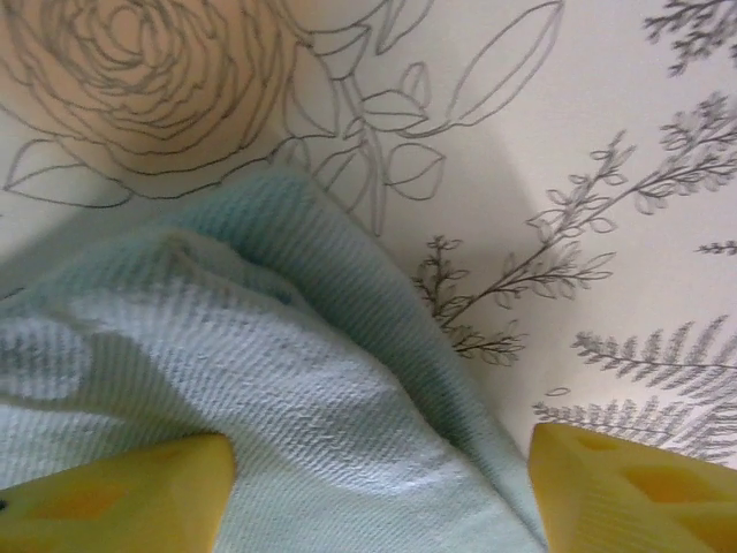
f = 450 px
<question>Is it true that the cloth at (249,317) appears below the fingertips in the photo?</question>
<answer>No.</answer>
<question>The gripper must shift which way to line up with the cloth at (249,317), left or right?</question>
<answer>My answer: left.</answer>
